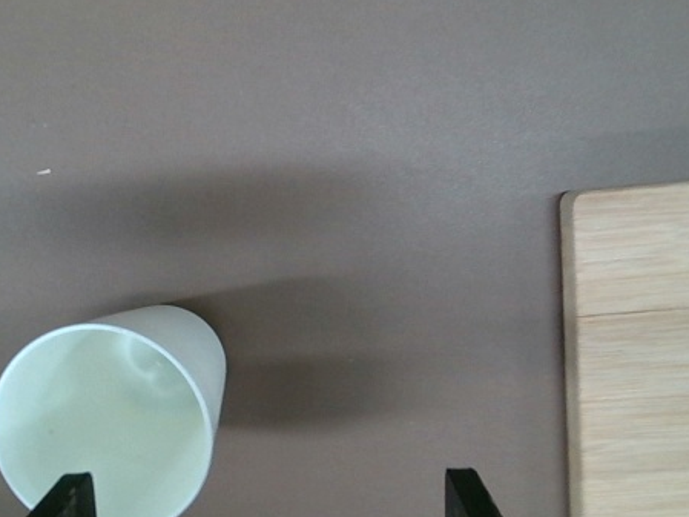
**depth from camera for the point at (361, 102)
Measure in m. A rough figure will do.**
0.26m.

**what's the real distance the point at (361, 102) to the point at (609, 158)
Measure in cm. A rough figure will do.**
11cm.

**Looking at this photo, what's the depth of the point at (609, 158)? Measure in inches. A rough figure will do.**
10in.

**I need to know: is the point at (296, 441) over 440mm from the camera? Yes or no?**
No.

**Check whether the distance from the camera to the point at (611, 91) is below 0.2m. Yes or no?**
No.

